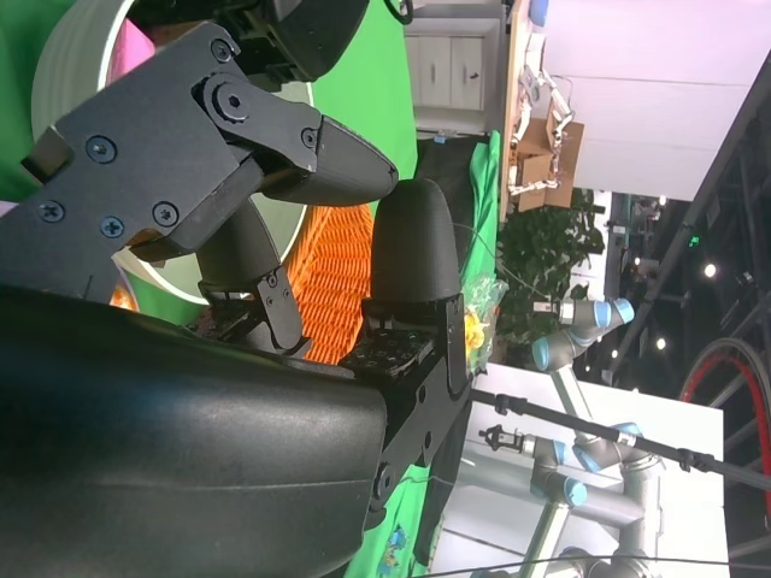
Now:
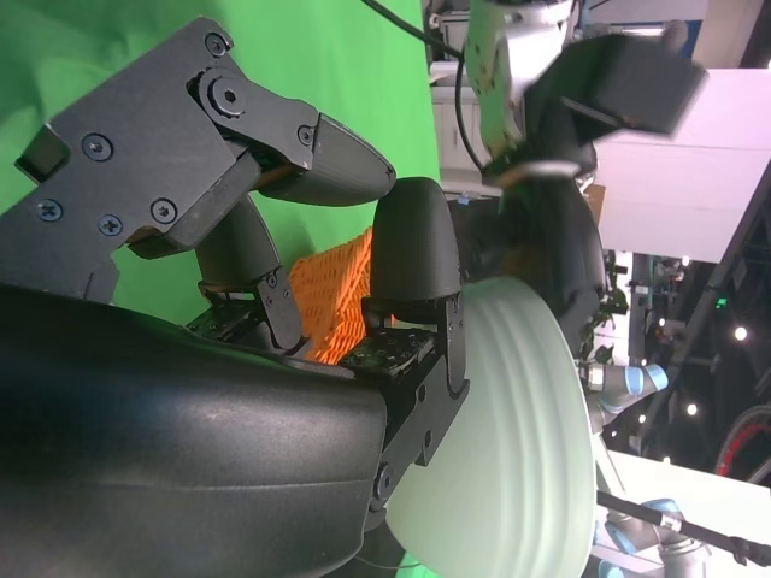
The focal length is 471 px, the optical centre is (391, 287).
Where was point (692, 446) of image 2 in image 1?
[659, 377]
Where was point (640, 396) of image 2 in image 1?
[607, 329]
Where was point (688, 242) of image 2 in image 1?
[664, 181]
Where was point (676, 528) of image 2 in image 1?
[631, 443]
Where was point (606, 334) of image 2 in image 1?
[582, 273]
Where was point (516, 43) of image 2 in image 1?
out of view
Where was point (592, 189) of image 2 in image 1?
[570, 127]
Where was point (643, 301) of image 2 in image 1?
[620, 241]
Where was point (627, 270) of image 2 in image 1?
[604, 210]
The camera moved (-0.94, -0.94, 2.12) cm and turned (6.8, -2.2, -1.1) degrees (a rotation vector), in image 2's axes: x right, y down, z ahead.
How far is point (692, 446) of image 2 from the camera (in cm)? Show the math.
In image 1: (659, 377)
Lens distortion: small
With the camera's turn undone = (659, 377) rotated by (-6.8, 2.2, 1.1) degrees = (690, 445)
Parallax in x = 690 − 692 = -2 px, too small to triangulate
Estimated depth ≈ 561.5 cm
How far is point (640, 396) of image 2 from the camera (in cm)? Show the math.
In image 1: (607, 329)
Lens distortion: small
With the camera's turn undone = (607, 329) rotated by (-6.8, 2.2, 1.1) degrees = (632, 392)
Parallax in x = 632 − 640 = -8 px, too small to triangulate
Estimated depth ≈ 128.1 cm
